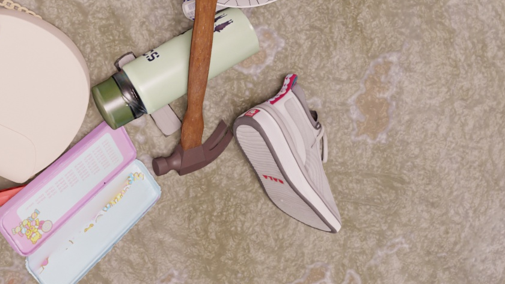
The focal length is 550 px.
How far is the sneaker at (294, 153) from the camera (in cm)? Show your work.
Edge pixels: (265, 101), (334, 233)
Actual size across the line of sight ≈ 22.2 cm
Size in the image = sqrt((334 - 265)^2 + (233 - 101)^2) = 149 px
Distance from the camera = focal length * actual size / size in the image = 550 * 22.2 / 149 = 81.9 cm
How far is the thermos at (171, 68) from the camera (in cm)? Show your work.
Edge pixels: (99, 112), (252, 26)
Actual size across the line of sight ≈ 23.9 cm
Size in the image = sqrt((252 - 99)^2 + (112 - 26)^2) = 176 px
Distance from the camera = focal length * actual size / size in the image = 550 * 23.9 / 176 = 74.7 cm
